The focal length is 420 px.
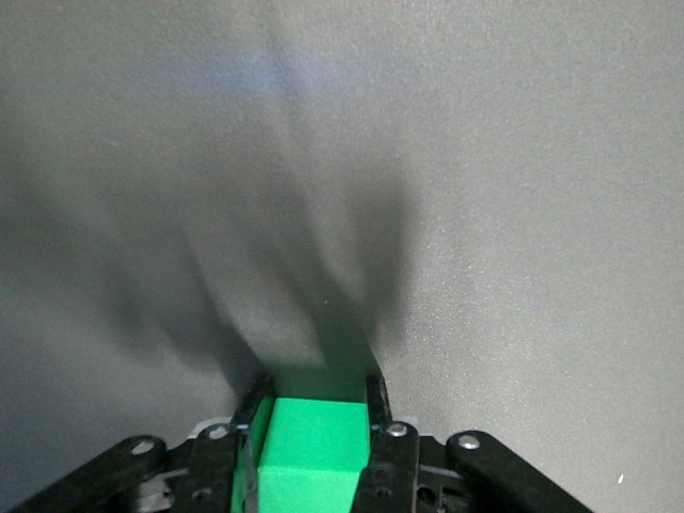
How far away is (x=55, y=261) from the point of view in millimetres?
136

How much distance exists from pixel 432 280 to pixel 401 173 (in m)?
0.04

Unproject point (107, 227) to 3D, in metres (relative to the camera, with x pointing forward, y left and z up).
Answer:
(0.132, 0.076, 0.011)

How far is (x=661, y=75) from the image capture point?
0.12 m

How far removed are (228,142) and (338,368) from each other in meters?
0.09

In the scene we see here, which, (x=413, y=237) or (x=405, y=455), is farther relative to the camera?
(x=413, y=237)

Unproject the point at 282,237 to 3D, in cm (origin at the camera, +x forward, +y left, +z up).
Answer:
(13.5, 2.0, 0.8)

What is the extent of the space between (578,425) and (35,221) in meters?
0.21

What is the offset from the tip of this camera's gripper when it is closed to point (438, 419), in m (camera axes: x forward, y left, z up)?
(0.000, -0.048, -0.001)

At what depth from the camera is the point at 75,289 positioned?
14.0 cm

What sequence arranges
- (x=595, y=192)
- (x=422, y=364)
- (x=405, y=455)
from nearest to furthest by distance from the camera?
(x=405, y=455) → (x=595, y=192) → (x=422, y=364)

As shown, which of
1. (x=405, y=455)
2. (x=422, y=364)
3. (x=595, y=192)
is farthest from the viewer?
(x=422, y=364)

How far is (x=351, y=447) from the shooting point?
0.14m

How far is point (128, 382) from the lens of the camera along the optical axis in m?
0.15

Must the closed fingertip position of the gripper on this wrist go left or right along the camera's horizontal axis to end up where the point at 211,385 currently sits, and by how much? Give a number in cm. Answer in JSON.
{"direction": "left", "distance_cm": 4.0}

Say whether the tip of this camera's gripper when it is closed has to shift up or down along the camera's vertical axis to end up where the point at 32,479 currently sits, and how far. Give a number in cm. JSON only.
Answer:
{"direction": "down", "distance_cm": 2.8}

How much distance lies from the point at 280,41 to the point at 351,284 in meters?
0.08

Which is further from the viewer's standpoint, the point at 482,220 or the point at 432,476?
the point at 482,220

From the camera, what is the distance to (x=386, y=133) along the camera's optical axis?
12.3 centimetres

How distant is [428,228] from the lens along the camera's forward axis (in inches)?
5.31

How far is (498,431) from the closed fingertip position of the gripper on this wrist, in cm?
7.3

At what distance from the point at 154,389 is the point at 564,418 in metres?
0.16

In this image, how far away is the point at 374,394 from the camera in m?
0.14

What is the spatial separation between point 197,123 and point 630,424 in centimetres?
19.9

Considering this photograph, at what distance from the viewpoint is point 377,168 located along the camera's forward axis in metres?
0.13

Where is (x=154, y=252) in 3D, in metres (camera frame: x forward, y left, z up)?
(0.136, 0.063, 0.003)

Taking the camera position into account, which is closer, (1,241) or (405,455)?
(405,455)
